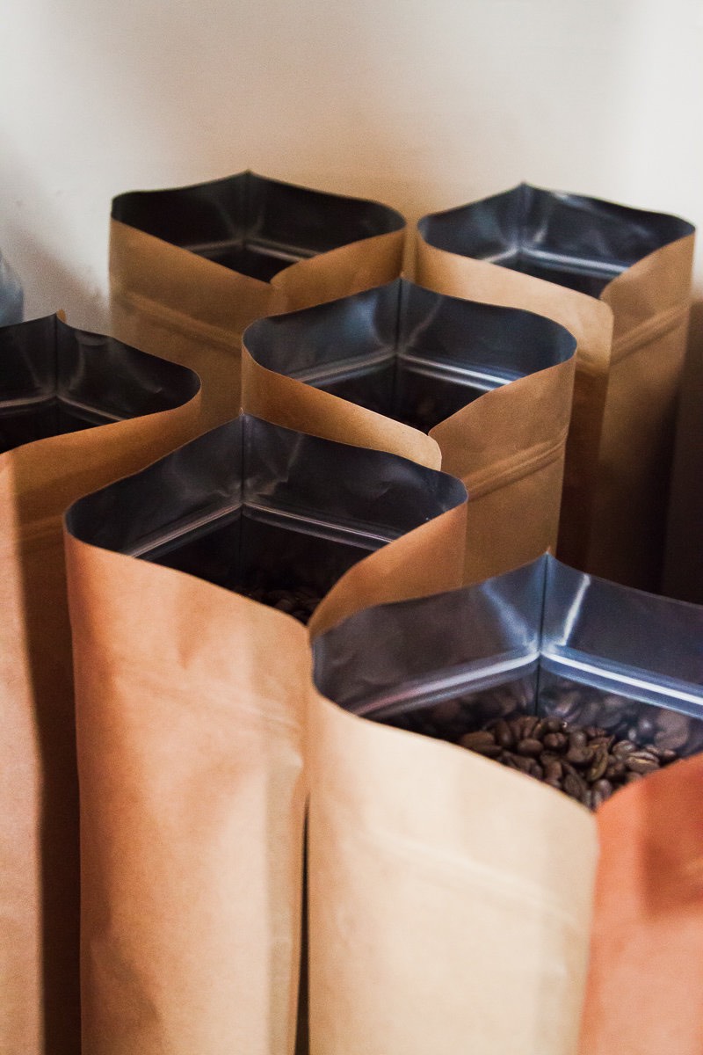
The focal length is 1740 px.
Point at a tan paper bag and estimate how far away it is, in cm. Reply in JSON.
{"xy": [612, 339], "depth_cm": 70.0}
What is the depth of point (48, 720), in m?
0.600
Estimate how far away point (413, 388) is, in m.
0.715
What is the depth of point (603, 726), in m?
0.554
